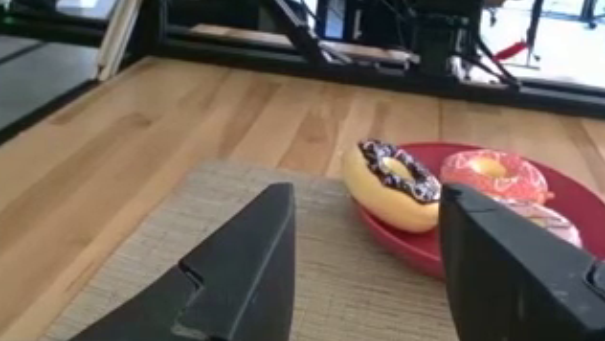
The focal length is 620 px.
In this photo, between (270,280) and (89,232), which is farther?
(89,232)

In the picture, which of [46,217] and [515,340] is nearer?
[515,340]

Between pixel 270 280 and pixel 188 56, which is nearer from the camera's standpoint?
pixel 270 280

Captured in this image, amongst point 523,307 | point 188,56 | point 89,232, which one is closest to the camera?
point 523,307

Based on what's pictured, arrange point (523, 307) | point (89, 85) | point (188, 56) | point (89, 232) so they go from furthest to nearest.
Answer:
1. point (188, 56)
2. point (89, 85)
3. point (89, 232)
4. point (523, 307)

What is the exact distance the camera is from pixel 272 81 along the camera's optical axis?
74.7 cm

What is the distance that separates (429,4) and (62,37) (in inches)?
18.95

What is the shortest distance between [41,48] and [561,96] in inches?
26.21

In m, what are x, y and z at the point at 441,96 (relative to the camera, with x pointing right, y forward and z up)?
(0.168, 0.743, 0.090)

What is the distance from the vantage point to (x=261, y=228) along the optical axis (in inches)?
3.41

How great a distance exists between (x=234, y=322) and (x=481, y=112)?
0.687 m

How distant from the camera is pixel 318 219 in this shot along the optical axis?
46.9cm

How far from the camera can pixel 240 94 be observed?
697mm

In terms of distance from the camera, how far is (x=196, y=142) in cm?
57.2

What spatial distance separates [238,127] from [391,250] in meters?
0.244

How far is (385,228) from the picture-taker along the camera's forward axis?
0.444 m

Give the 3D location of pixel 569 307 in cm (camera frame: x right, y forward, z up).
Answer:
(2.8, 6.5, -1.4)

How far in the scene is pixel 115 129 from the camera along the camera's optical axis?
58.4 cm

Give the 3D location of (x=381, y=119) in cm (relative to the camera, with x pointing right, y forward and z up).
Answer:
(8.5, 66.0, 5.5)

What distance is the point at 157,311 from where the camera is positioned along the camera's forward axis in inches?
2.57

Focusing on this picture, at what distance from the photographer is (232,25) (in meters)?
0.861

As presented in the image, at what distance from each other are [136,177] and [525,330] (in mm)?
461

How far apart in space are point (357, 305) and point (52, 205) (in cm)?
23.1
